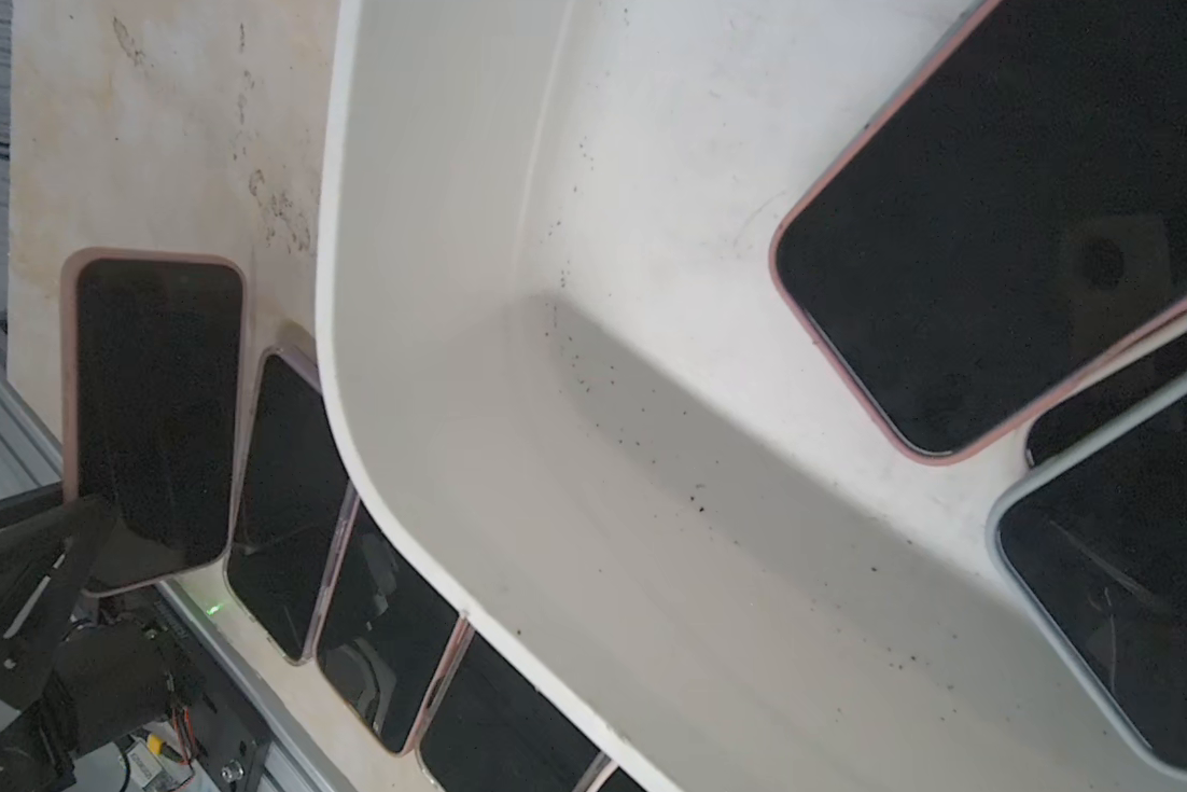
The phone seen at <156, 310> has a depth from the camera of 301 millimetres.
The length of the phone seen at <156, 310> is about 139 millimetres.
